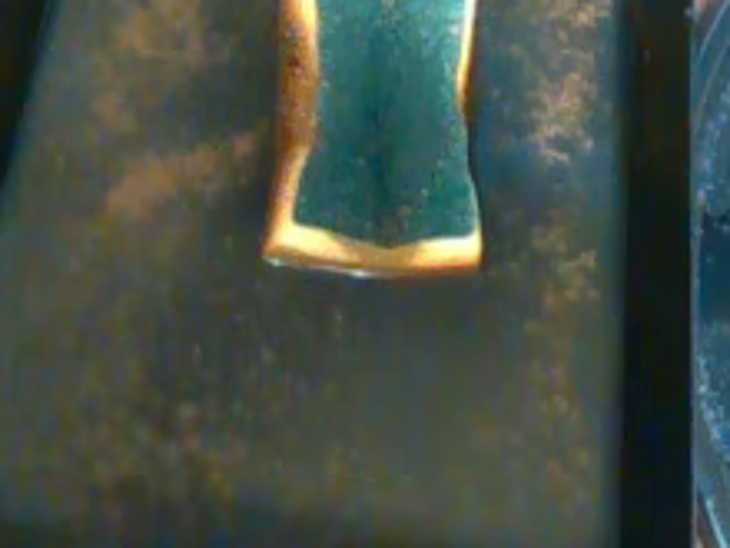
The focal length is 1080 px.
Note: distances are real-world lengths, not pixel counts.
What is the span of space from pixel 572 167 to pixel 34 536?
0.177 metres

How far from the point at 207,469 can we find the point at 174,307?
0.141 feet

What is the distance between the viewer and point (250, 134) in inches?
11.95

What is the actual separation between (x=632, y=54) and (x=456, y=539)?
6.09 inches

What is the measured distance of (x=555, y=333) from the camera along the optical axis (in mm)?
300

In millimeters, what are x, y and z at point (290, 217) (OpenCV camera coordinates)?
(-19, -14, 272)

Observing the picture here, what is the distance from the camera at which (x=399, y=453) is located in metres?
0.283

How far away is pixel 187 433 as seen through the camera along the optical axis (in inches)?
10.85

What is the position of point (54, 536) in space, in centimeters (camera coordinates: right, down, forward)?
(-7.4, 6.2, 26.3)

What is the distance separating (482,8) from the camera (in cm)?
32.8

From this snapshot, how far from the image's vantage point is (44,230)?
28.5 cm

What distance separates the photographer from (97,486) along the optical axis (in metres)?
0.268

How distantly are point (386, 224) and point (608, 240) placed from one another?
7.5cm

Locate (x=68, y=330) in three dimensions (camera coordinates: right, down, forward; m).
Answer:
(-0.075, 0.014, 0.278)

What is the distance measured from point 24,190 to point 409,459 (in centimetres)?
12.3

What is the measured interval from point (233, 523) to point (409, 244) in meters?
0.082

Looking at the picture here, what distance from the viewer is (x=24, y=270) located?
280 mm

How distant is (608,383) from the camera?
298 millimetres
